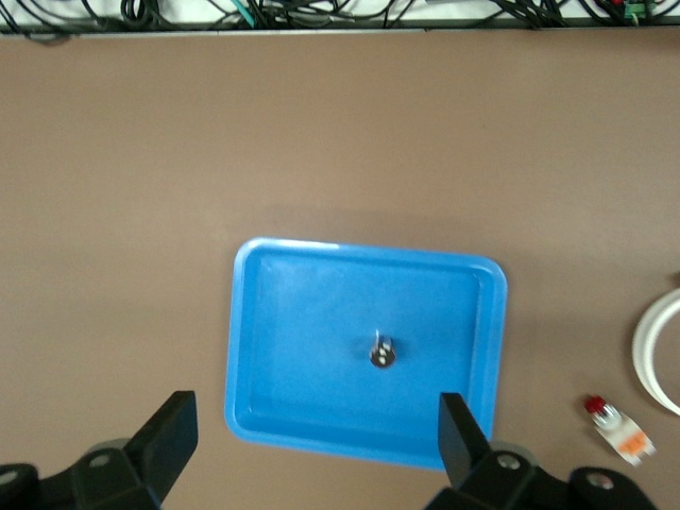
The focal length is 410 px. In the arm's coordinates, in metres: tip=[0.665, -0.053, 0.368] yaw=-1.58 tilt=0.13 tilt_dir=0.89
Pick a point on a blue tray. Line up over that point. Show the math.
Blue tray: pixel (310, 302)
Spot straight below the gripper: (366, 306)
Offset right in the picture ~ -0.072 m
Offset up in the picture ~ 0.006 m
Picture right, in the arm's axes = (cos(yaw), sin(yaw)) = (cos(-1.58), sin(-1.58)) = (-0.009, -1.000)
Picture up, in the arm's axes = (-sin(yaw), cos(yaw)) = (1.000, -0.009)
Move = offset right * picture right + offset up * picture up = -0.072 * (-0.009, -1.000) + 0.006 * (1.000, -0.009) = (0.007, 0.072) m
Target = tip + move = (0.665, -0.053) + (0.007, 0.072) = (0.672, 0.019) m
Distance to move = sqrt(0.007**2 + 0.072**2) = 0.072 m
Lined up already (within 0.02 m)? 0.072 >= 0.02, so no
